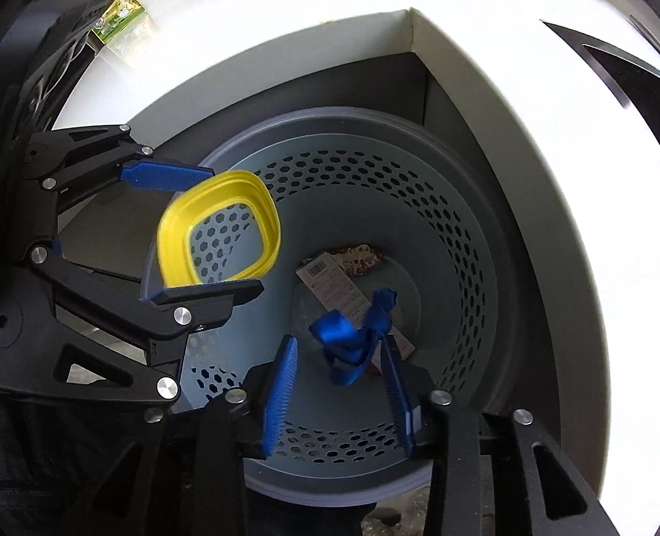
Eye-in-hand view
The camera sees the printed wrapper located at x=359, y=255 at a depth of 387 mm.
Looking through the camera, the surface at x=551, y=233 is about 77 mm away.
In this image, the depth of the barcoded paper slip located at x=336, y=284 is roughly 376 mm.
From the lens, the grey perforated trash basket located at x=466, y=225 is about 165 mm away.
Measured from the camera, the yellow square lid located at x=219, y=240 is 246 mm away.
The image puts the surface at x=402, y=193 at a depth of 223 mm.
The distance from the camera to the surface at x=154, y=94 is 128 mm.
